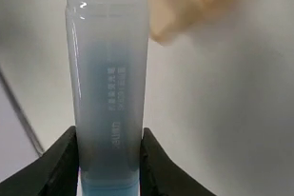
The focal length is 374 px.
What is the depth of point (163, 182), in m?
0.09
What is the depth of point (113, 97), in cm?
11.9
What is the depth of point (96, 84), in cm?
11.6
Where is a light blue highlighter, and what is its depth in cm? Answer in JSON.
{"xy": [106, 49], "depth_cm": 11.0}
